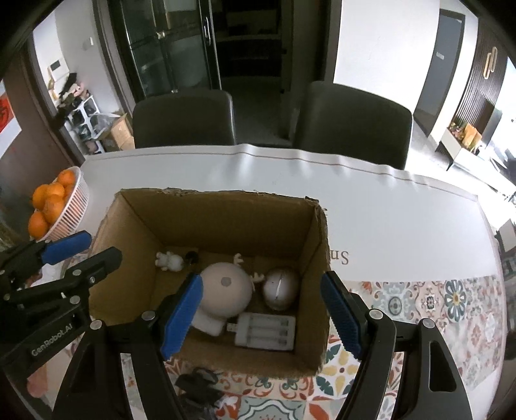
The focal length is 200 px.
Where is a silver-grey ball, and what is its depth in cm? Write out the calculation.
Location: (280, 288)
Opposite edges: (279, 311), (282, 267)
Apparent span = √((282 − 279)² + (311 − 267)²) = 44 px
True span ≈ 5.8 cm
Depth = focal length × true span / apparent span = 200 × 5.8 / 44 = 26.4 cm
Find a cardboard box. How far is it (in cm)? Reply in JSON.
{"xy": [319, 246], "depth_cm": 17.2}
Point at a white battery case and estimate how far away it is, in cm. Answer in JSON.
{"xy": [265, 331], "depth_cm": 22.6}
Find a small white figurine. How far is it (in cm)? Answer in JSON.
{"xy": [169, 261], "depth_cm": 27.6}
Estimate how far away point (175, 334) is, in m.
0.07
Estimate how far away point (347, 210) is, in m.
0.35
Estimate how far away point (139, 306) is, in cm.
23.3
